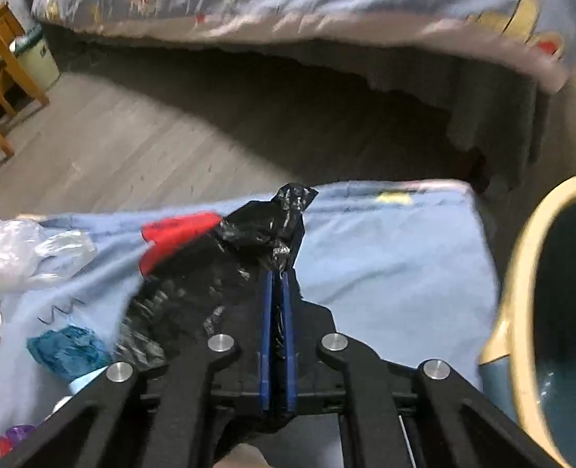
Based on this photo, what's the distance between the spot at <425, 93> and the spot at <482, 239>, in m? 0.264 meters
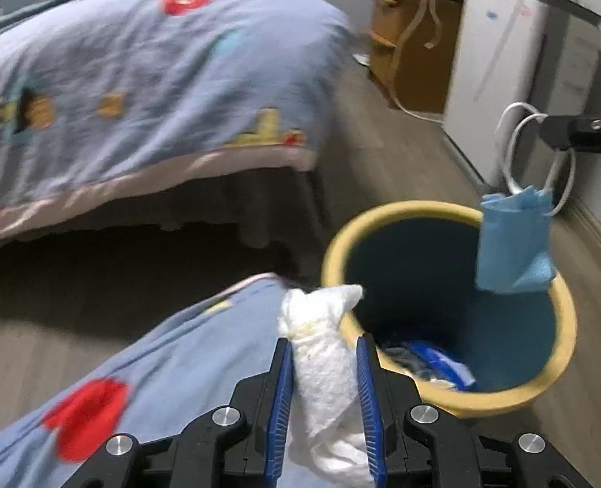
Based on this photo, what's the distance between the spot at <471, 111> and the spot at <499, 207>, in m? 0.893 meters
